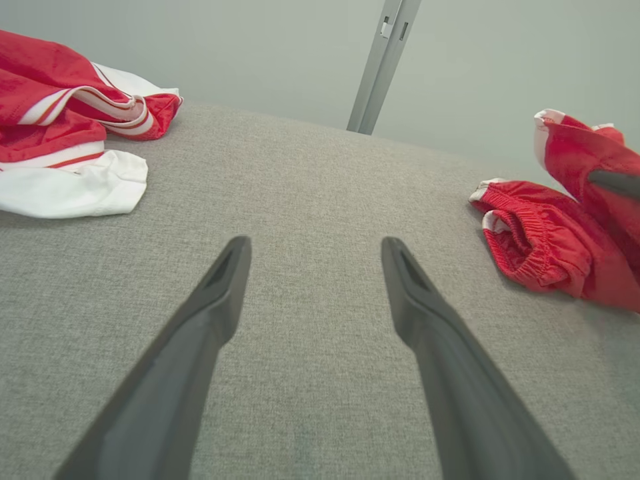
Out of the surface at (247,23) and the red shorts at pixel (553,246), which one is the farther away?
[1] the surface at (247,23)
[2] the red shorts at pixel (553,246)
1
From this vantage point, how far off is the grey table at pixel (292,193)?
[1] 0.17 meters
[2] 0.11 meters
[3] 0.29 meters
[4] 0.07 meters
3
From the camera, how far is the surface at (114,119)?
[1] 0.27 meters
[2] 2.00 meters
[3] 0.53 meters
[4] 1.03 meters
1
